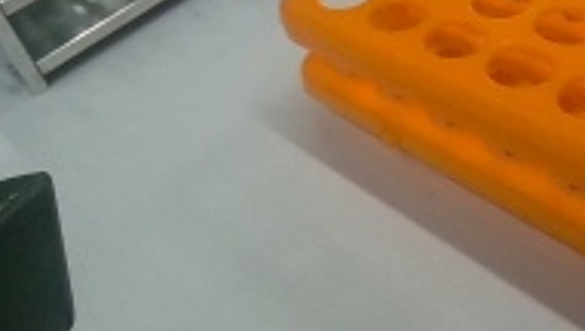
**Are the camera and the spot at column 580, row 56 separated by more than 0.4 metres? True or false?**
False.

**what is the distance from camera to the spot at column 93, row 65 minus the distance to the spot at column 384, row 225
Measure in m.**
About 0.096 metres.

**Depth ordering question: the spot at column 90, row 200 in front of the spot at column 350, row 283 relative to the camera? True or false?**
False.

